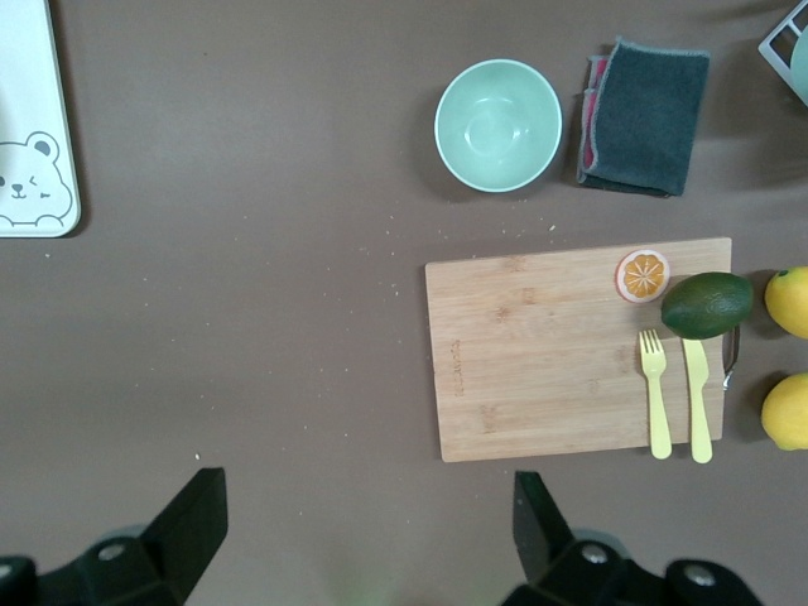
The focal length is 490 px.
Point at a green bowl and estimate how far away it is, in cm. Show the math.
Position in the image: (498, 119)
Edge pixels: (498, 59), (498, 191)
Size in the image = 191 - 59 = 132 px
Real size: about 12.0 cm
Depth = focal length * real size / size in the image = 490 * 12.0 / 132 = 44.5 cm
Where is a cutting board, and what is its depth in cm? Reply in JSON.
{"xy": [534, 331], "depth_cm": 54.1}
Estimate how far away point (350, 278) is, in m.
0.548
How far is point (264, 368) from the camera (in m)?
0.574
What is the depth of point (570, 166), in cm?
51.5
